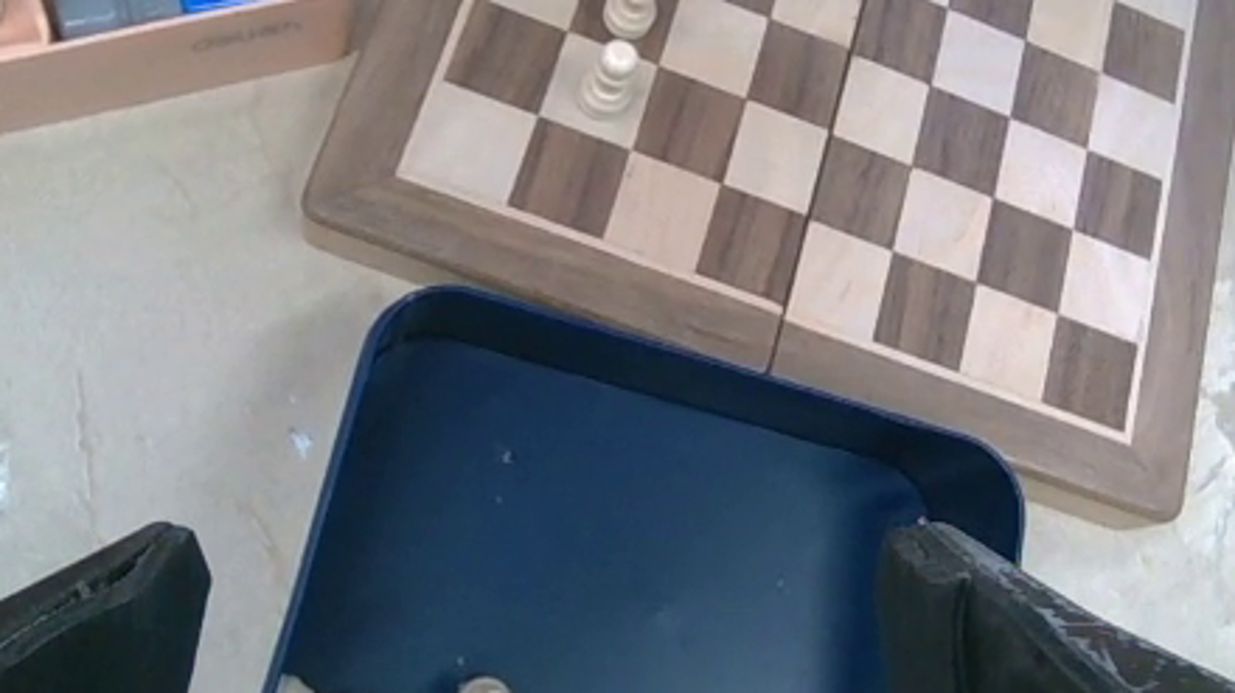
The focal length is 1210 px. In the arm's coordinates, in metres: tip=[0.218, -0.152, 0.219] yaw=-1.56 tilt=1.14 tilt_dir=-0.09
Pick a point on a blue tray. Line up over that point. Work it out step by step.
Blue tray: at (613, 506)
Spot straight below the gripper: (433, 647)
Gap right in the picture ≈ 0.051 m
Gap up in the picture ≈ 0.041 m
Picture right, in the arm's axes = (cos(yaw), sin(yaw)) = (cos(-1.56), sin(-1.56)) = (0.011, -1.000)
Picture up, in the arm's axes = (-sin(yaw), cos(yaw)) = (1.000, 0.011)
Move = gap right · picture right + gap up · picture up = 0.051 · (0.011, -1.000) + 0.041 · (1.000, 0.011) = (0.042, -0.051) m
Goal = tip + move = (0.218, -0.152) + (0.042, -0.051) = (0.260, -0.203) m
Distance to move = √(0.042² + (-0.051)²) = 0.066 m
Lined up already (within 0.02 m)? 0.066 ≥ 0.02, so no
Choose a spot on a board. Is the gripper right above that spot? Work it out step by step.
Board: at (893, 197)
Spot straight below the gripper: (433, 647)
Gap right in the picture ≈ 0.137 m
Gap up in the picture ≈ 0.139 m
Picture right, in the arm's axes = (cos(yaw), sin(yaw)) = (cos(-1.56), sin(-1.56)) = (0.011, -1.000)
Picture up, in the arm's axes = (-sin(yaw), cos(yaw)) = (1.000, 0.011)
Move = gap right · picture right + gap up · picture up = 0.137 · (0.011, -1.000) + 0.139 · (1.000, 0.011) = (0.141, -0.135) m
Goal = tip + move = (0.218, -0.152) + (0.141, -0.135) = (0.359, -0.287) m
Distance to move = √(0.141² + (-0.135)²) = 0.195 m
Lined up (within 0.02 m)? 0.195 ≥ 0.02, so no
